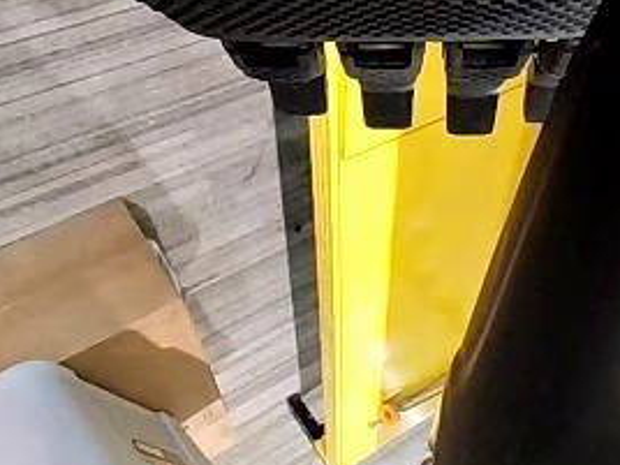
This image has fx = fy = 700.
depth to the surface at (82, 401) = 79.4 centimetres
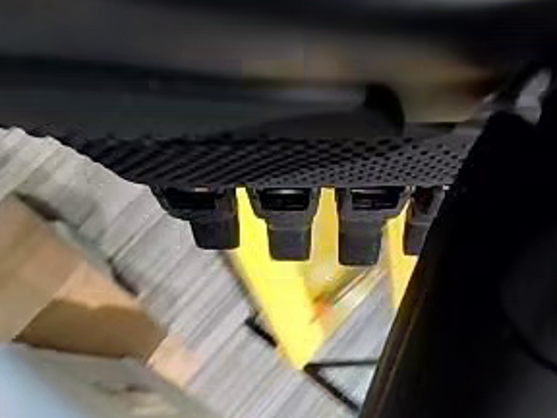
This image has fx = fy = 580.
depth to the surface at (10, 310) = 77.4 centimetres
